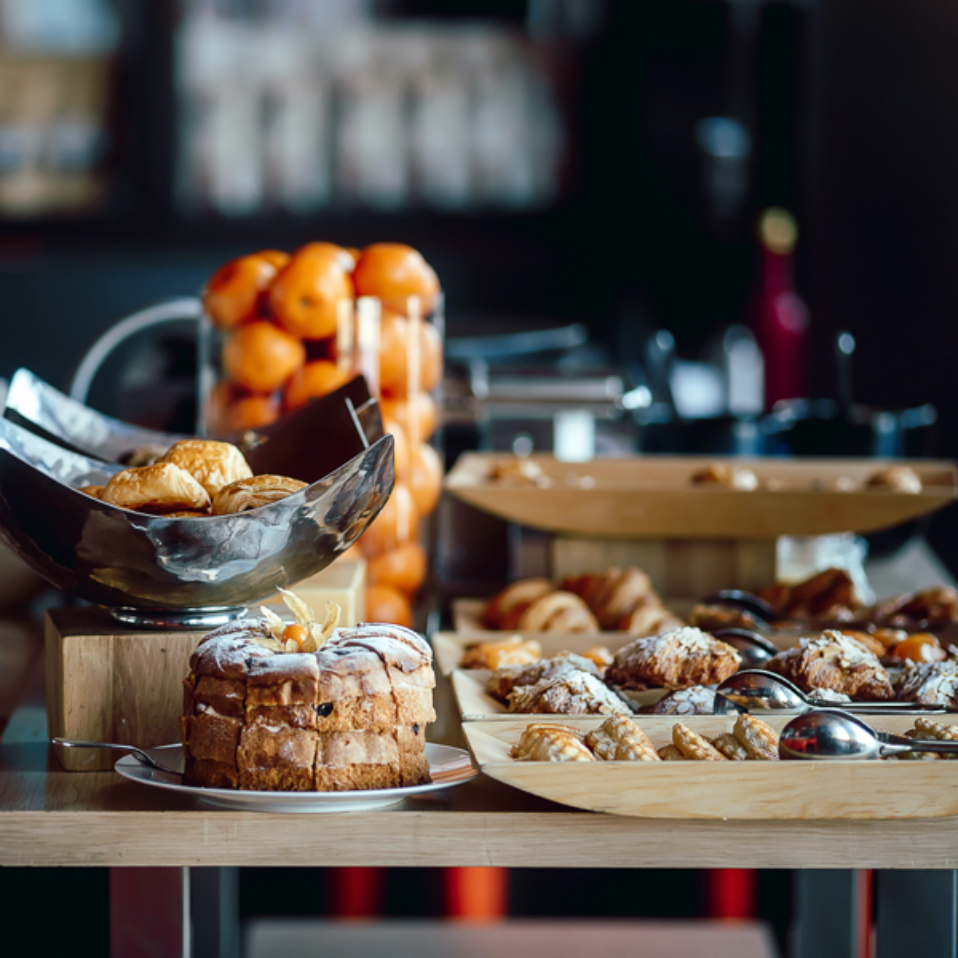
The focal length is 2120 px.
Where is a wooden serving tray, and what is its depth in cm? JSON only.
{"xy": [700, 505], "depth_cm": 233.3}
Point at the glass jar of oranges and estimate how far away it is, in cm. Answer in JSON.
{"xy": [326, 348], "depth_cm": 217.4}
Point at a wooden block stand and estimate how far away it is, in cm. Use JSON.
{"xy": [144, 671], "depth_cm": 164.8}
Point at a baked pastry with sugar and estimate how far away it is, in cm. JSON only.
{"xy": [308, 709], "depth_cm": 151.1}
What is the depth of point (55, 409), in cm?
195.1
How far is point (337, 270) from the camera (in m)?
2.17
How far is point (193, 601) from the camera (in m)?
1.64
